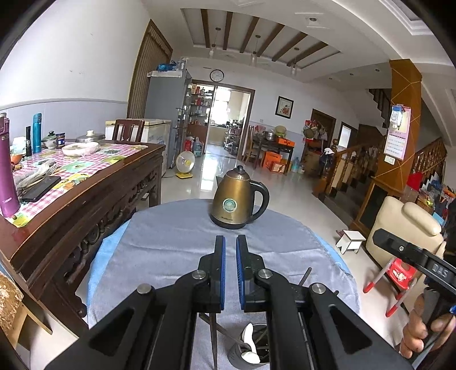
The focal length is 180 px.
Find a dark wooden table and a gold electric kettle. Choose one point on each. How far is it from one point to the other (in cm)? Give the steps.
Dark wooden table: at (85, 188), depth ≈ 33.5 cm
Gold electric kettle: at (238, 201), depth ≈ 64.3 cm
Offset across the image ≈ 40.0 cm
Depth offset = 64.3 - 33.5 = 30.8 cm
Total distance = √(offset across the image² + depth offset²) = √(40.0² + 30.8²) = 50.5 cm
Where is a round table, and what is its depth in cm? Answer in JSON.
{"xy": [171, 236], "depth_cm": 56.4}
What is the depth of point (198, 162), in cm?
373.2
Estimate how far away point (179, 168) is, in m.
2.700
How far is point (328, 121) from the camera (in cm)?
448.6
